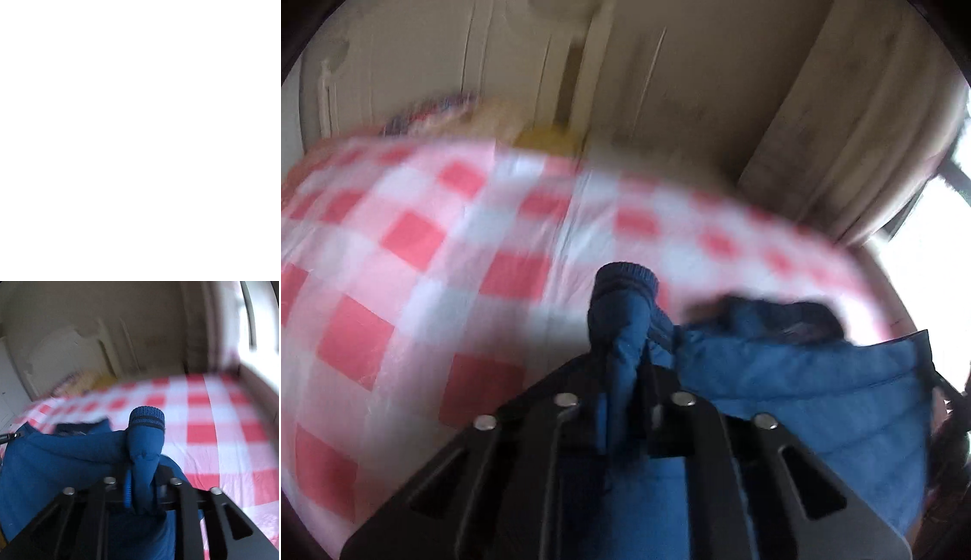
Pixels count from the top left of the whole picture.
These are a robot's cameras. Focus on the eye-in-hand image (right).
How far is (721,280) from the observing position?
300mm

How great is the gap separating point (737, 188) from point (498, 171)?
33.25 inches

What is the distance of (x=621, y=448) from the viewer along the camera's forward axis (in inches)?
3.47

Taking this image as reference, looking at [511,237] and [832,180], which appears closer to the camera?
[511,237]

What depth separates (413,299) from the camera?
0.16 metres

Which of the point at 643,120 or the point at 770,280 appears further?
the point at 643,120

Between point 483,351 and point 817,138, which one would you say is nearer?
point 483,351

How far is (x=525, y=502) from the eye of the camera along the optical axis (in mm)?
40

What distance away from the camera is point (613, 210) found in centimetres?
33.0

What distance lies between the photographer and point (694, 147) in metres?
0.99

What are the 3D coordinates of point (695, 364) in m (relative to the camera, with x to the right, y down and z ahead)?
(0.050, 0.058, 0.181)

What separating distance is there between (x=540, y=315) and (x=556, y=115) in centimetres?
92.3

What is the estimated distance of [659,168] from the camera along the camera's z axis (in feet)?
2.67

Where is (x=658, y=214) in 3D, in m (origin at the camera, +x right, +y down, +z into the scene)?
(0.044, -0.095, 0.352)

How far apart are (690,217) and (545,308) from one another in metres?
0.25

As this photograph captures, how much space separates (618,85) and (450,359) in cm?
100.8

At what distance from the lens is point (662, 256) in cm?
29.9
